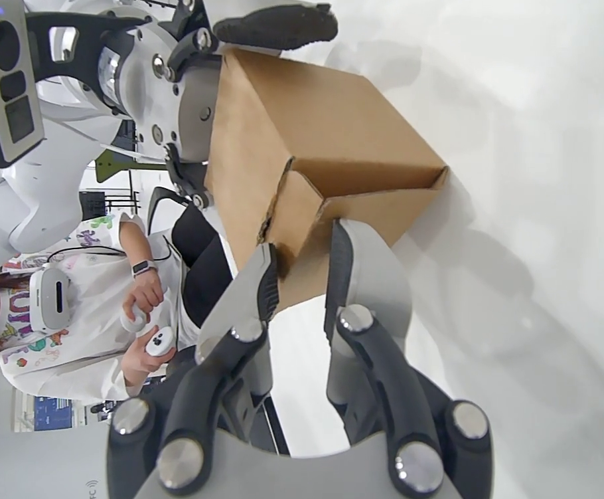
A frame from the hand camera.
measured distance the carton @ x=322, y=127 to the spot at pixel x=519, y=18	80 millimeters.
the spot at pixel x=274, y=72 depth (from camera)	141 millimeters.
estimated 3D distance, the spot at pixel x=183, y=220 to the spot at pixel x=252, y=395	872 millimeters.
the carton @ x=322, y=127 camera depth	124 millimeters.
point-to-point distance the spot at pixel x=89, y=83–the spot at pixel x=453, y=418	251 millimeters.
